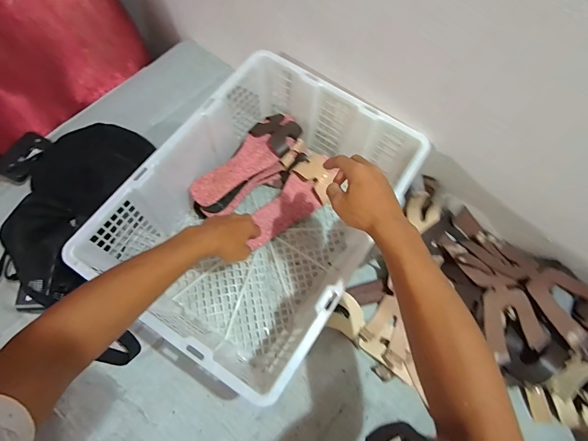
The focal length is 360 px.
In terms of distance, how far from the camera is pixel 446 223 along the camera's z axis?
67.0 centimetres

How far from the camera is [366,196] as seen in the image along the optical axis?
0.423m

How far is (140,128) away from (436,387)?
0.708 meters

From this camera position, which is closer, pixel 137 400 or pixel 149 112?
pixel 137 400

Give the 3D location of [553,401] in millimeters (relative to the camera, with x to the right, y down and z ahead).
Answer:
(415, 289, 573)

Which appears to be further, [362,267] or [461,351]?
[362,267]

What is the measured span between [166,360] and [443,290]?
457mm

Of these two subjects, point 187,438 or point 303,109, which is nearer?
point 187,438

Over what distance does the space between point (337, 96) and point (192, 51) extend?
0.367 meters

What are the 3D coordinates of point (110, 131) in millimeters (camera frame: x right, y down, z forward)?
(-338, -164, 661)

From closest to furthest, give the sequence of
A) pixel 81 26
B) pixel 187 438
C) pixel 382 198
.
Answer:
pixel 382 198, pixel 187 438, pixel 81 26

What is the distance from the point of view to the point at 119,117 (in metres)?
0.749

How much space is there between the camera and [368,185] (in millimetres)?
427

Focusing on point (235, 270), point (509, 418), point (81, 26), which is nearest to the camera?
point (509, 418)

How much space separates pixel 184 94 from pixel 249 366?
22.24 inches

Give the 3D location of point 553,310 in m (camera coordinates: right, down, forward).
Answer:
(0.399, 0.138, 0.550)

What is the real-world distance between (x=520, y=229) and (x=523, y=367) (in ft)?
0.708

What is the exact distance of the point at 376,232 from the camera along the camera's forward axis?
0.407 m

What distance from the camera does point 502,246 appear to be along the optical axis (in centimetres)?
63.7

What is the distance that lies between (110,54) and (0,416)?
2.538 feet

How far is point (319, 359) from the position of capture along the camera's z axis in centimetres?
60.9

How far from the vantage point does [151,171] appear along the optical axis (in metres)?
0.548

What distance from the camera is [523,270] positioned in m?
0.581
